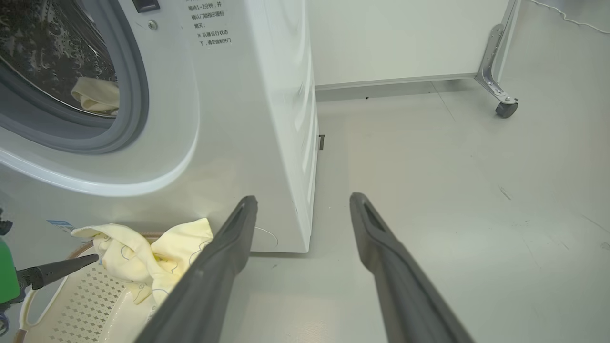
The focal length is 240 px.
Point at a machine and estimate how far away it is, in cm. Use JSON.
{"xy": [267, 119], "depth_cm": 25.5}
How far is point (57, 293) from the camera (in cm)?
37.7
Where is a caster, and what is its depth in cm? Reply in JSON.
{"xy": [505, 108], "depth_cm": 73.9}
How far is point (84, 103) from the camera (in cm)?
39.7
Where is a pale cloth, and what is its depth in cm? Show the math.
Location: (96, 95)
Edges: (93, 112), (98, 78)
Size in the image = √((98 - 93)² + (112 - 78)²) = 34 px
True size ≈ 5.9 cm
Distance from the camera = focal length · true size / size in the image = 240 · 5.9 / 34 = 41.6 cm
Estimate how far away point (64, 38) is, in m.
0.472
